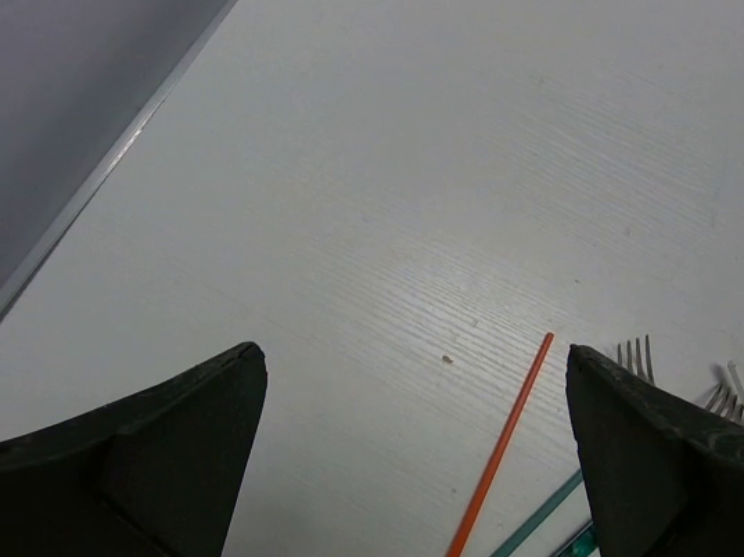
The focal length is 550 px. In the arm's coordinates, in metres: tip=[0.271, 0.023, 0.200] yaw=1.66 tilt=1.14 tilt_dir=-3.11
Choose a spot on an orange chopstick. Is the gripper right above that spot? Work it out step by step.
Orange chopstick: at (473, 511)
Going straight down, the gripper lands at: (388, 401)
Gap right in the image ≈ 0.051 m
Gap up in the image ≈ -0.065 m
Image right, in the arm's axes = (cos(yaw), sin(yaw)) = (cos(1.66), sin(1.66)) = (-0.089, 0.996)
Image up, in the arm's axes = (-sin(yaw), cos(yaw)) = (-0.996, -0.089)
Move = gap right * image right + gap up * image up = 0.051 * (-0.089, 0.996) + (-0.065) * (-0.996, -0.089) = (0.060, 0.057) m
New position = tip + move = (0.271, 0.023) + (0.060, 0.057) = (0.331, 0.080) m
Distance to move = sqrt(0.060^2 + 0.057^2) = 0.083 m
Lined up (within 0.02 m)? 0.083 >= 0.02, so no
